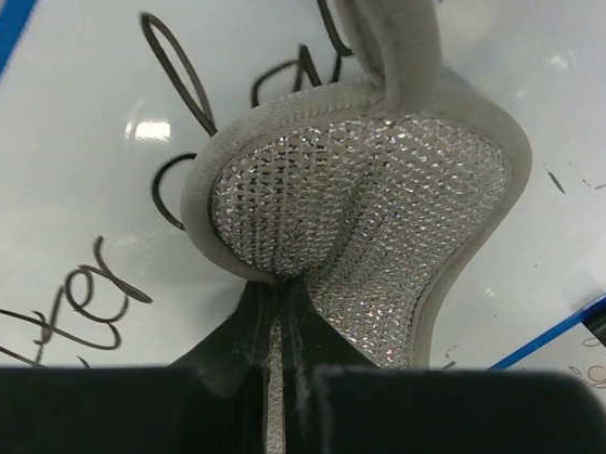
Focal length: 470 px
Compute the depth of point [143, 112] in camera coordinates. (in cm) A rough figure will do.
11

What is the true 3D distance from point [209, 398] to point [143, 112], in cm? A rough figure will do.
9

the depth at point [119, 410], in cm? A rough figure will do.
3

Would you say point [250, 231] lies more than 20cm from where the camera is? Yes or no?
No.

